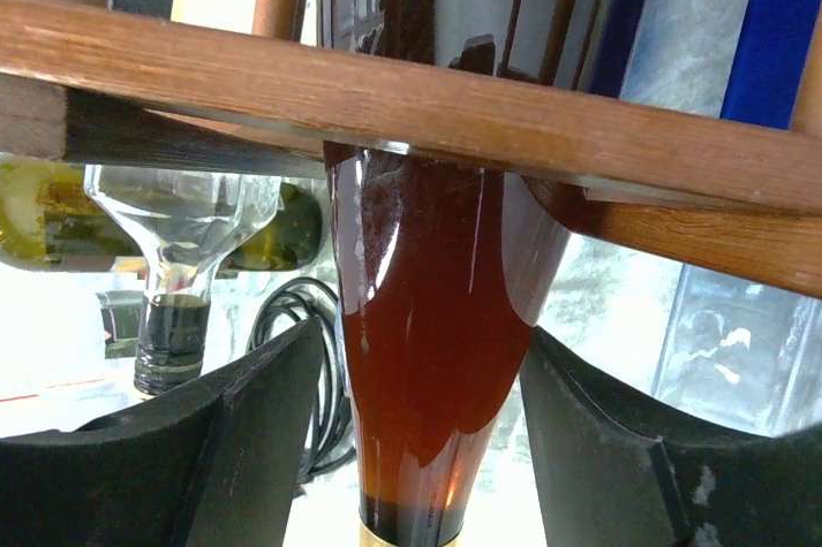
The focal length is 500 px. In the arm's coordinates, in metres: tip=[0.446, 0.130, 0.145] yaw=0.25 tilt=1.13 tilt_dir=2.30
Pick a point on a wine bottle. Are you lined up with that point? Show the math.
Wine bottle: pixel (19, 206)
Where the gripper would land if lowered straight down: (613, 318)
Gap right in the picture ~ -0.247 m
Gap up in the picture ~ 0.061 m
Picture right, in the arm's axes = (cos(yaw), sin(yaw)) = (cos(0.25), sin(0.25)) = (0.969, 0.247)
Picture up, in the arm's axes = (-sin(yaw), cos(yaw)) = (-0.247, 0.969)
Move = gap right * picture right + gap up * picture up = -0.247 * (0.969, 0.247) + 0.061 * (-0.247, 0.969) = (-0.254, -0.002) m
Goal = tip + move = (0.446, 0.130) + (-0.254, -0.002) = (0.192, 0.128) m
Length of the move = sqrt((-0.254)**2 + (-0.002)**2) = 0.254 m
Lined up (within 0.02 m)? 0.254 >= 0.02, so no
